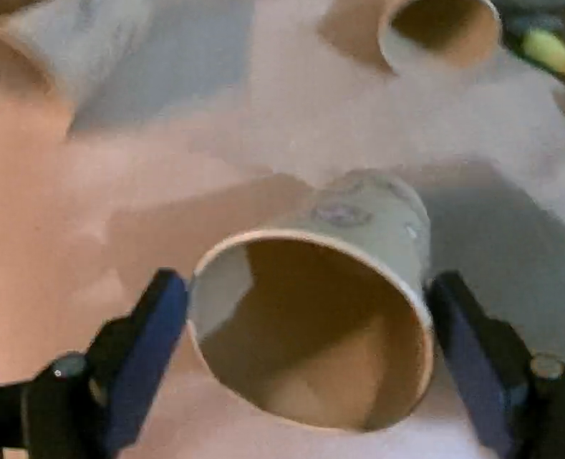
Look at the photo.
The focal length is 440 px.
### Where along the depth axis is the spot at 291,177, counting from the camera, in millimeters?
~223 mm

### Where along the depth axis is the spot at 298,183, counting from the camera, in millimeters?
~222 mm

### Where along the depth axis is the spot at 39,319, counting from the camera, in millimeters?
~179 mm

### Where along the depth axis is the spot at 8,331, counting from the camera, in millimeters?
~174 mm

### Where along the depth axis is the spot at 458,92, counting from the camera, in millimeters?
~259 mm

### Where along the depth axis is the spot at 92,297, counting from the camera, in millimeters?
~187 mm

